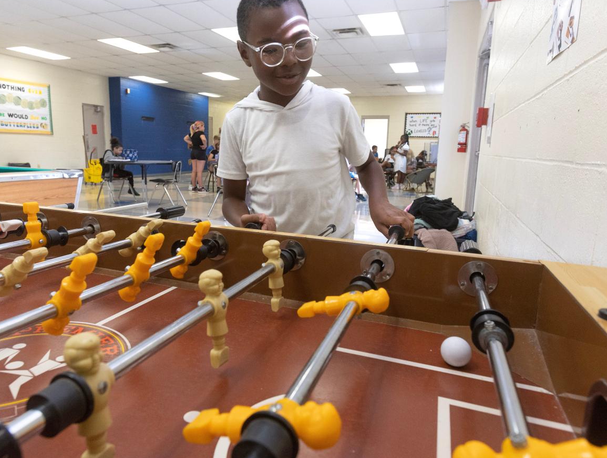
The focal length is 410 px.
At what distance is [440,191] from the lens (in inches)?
204

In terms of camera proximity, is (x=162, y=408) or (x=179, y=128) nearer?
(x=162, y=408)

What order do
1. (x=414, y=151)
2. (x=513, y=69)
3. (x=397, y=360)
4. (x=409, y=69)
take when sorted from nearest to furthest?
(x=397, y=360) → (x=513, y=69) → (x=409, y=69) → (x=414, y=151)

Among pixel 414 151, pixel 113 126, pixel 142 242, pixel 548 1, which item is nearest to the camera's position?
pixel 142 242

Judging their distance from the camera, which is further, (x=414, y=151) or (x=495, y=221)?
(x=414, y=151)

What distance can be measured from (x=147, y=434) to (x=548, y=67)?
1.48m

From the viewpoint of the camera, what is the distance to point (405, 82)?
412 inches

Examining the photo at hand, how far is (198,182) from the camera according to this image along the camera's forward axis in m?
8.82

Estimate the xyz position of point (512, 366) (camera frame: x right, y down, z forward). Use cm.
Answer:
(34, 23, 67)

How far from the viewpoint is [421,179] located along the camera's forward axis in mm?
9460

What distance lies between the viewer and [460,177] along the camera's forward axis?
5024 mm

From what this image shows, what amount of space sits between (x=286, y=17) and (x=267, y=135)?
1.30ft

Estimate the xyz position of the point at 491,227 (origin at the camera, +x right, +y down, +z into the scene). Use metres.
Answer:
(1.12, -0.01, 2.44)

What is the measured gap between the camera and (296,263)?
3.02 feet

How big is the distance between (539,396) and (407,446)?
9.6 inches

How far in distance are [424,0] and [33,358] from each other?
5.40m

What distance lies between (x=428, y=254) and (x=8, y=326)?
0.69 m

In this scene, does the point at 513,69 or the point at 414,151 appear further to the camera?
the point at 414,151

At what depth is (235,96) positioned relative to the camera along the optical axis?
13689 mm

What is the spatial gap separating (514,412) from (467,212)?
4029 mm

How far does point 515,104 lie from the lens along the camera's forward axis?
1.88m

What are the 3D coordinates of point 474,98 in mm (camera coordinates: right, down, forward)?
(1903, -1452, 4558)

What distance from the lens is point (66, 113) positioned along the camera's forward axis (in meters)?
9.82
